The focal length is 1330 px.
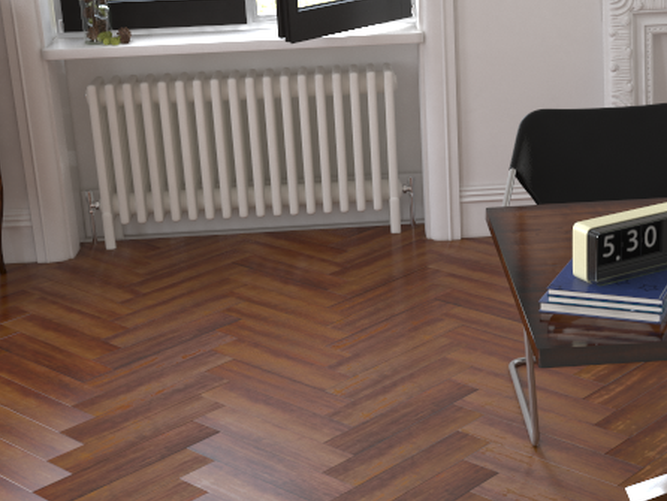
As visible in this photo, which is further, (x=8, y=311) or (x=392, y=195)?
(x=392, y=195)

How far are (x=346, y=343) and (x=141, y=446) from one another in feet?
3.11

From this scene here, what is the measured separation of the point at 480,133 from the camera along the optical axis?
562cm

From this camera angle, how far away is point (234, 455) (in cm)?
393

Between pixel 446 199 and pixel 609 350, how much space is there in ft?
10.1

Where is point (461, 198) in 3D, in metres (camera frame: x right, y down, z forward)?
(0.55, -0.23, 5.70)

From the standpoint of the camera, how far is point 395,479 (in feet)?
12.2

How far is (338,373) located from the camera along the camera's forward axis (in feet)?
14.6

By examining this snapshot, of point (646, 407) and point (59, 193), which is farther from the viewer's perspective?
point (59, 193)

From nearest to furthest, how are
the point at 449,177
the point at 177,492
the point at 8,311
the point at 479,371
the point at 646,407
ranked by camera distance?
the point at 177,492 → the point at 646,407 → the point at 479,371 → the point at 8,311 → the point at 449,177

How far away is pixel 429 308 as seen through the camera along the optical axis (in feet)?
16.3

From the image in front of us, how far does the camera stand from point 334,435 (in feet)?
13.1

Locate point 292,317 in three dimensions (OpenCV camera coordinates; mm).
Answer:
(-151, 251, 4971)

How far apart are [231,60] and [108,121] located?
23.6 inches

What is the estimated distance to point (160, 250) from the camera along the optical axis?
5.85 meters

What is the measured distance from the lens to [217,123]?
5731 millimetres

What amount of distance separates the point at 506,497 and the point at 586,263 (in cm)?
103

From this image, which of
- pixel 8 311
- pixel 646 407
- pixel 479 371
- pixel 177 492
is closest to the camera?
pixel 177 492

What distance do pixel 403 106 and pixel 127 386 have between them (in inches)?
83.2

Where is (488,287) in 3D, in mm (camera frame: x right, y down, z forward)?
(604, 146, 5143)

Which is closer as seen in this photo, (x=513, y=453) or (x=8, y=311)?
(x=513, y=453)

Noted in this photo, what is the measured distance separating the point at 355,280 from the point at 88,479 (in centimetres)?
174

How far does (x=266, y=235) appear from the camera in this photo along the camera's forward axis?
5957 mm
